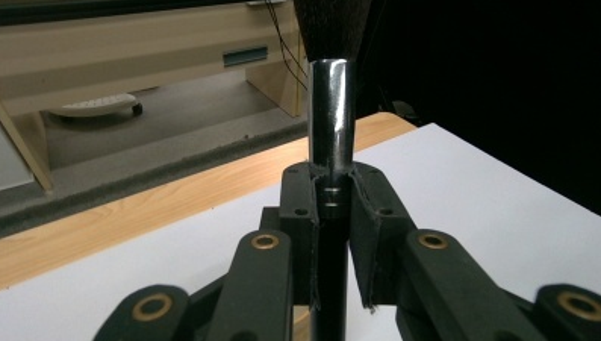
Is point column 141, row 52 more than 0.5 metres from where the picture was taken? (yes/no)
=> Yes
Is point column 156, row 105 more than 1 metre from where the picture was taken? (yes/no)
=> Yes
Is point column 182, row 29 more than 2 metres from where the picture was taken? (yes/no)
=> No
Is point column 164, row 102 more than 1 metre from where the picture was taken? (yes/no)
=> Yes
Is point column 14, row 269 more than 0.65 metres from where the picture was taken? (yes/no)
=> No
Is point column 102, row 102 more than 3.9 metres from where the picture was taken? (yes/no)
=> No
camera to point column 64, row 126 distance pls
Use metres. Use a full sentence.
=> Seen from the camera, point column 64, row 126 lies at a depth of 1.66 metres.
